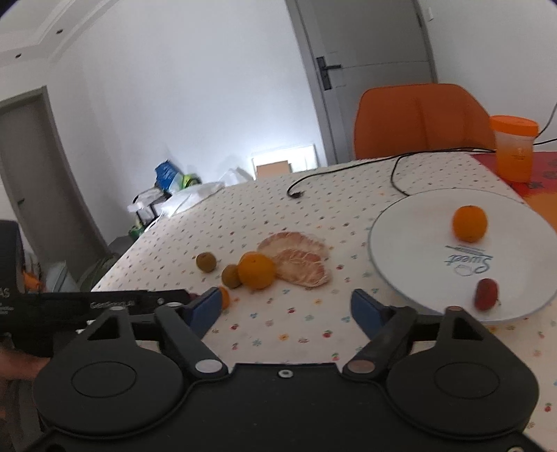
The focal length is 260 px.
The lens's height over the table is 179 millimeters.
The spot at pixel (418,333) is 101 millimeters above the table.
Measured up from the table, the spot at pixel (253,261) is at 31 millimeters.
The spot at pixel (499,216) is 25 millimeters above the table.
